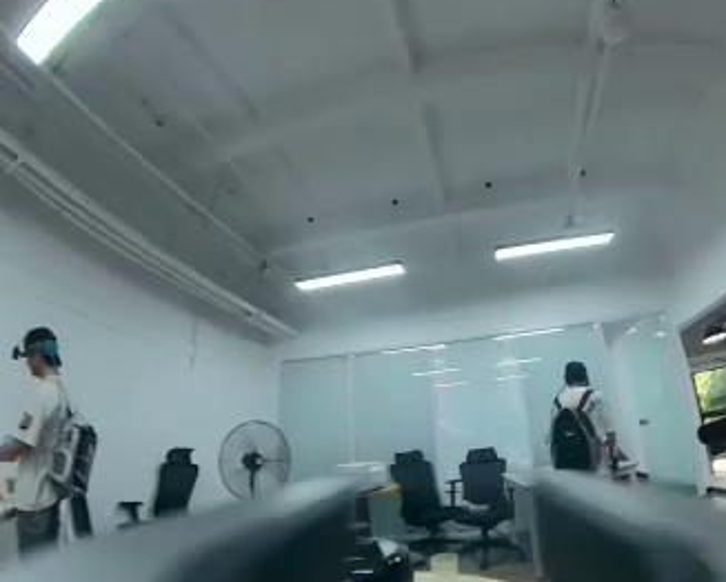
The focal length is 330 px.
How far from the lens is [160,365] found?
349.7 cm

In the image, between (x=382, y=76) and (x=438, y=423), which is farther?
(x=438, y=423)

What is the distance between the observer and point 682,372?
287.7cm

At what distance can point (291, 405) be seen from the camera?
4.81 meters

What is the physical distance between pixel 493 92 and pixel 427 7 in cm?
96.5

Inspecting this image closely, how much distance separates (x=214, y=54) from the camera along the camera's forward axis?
8.034 feet

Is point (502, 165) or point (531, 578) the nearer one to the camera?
point (531, 578)

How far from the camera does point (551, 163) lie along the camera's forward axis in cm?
324.3

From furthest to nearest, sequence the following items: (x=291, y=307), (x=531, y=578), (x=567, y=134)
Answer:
(x=291, y=307), (x=567, y=134), (x=531, y=578)

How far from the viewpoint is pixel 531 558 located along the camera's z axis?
2252mm

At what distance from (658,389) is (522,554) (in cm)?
280.6

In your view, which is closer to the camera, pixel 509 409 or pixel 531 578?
pixel 531 578

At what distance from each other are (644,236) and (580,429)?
3.71 meters

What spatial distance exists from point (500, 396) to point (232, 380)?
11.547 feet

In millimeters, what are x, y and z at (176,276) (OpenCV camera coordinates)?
(-1884, -160, 3352)

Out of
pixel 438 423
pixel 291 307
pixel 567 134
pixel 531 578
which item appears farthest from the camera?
pixel 291 307

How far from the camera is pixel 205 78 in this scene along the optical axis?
8.691ft

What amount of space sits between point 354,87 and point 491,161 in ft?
5.33

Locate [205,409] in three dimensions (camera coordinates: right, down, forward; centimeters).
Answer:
(-193.2, 136.9, 388.2)

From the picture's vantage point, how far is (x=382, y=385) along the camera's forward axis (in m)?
4.43

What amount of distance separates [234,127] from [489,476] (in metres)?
4.39

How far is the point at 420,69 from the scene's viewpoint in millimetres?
2554

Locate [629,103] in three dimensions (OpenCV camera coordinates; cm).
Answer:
(247.5, -196.0, 239.6)
